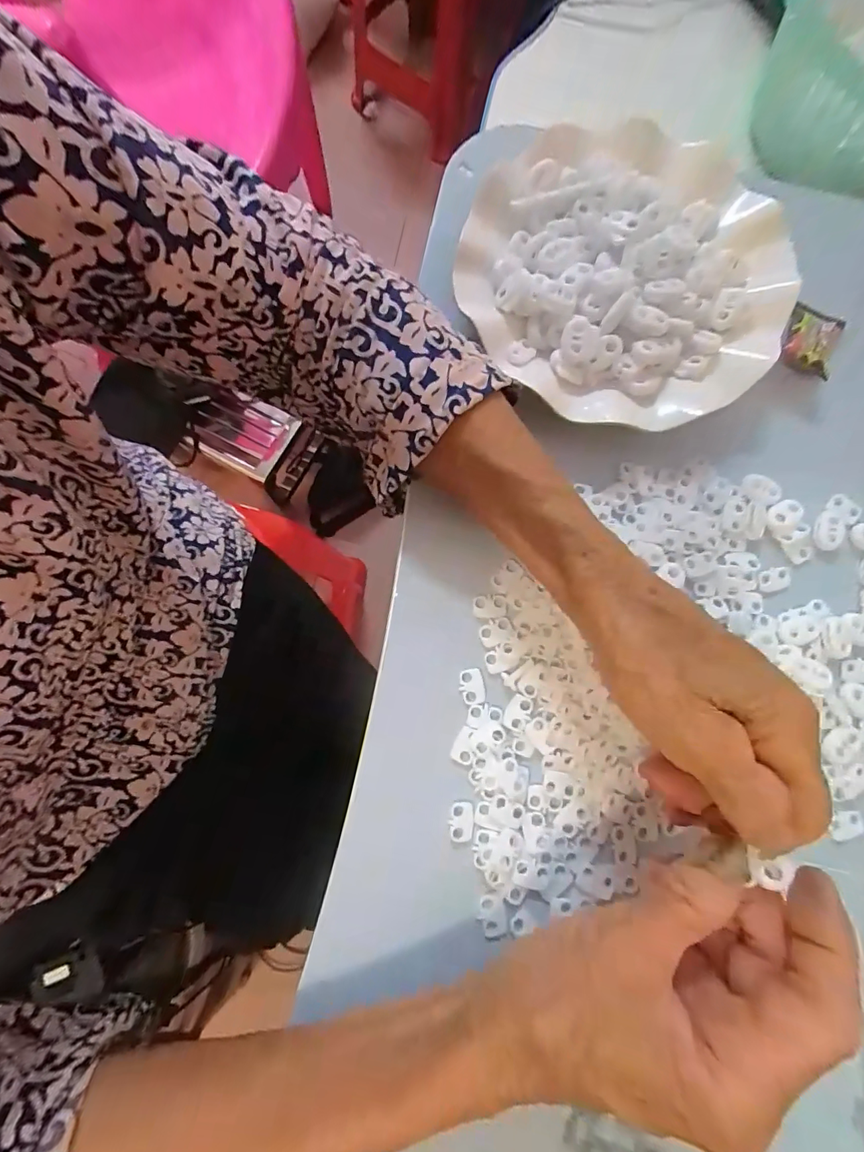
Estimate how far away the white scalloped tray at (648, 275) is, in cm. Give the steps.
Endpoints: (451, 280), (801, 280)
True size ≈ 19.9 cm
Size in the image = 801 − 451 = 350 px
Focal length ≈ 470 px
Depth = focal length × true size ÷ size in the image = 470 × 19.9 ÷ 350 = 26.7 cm
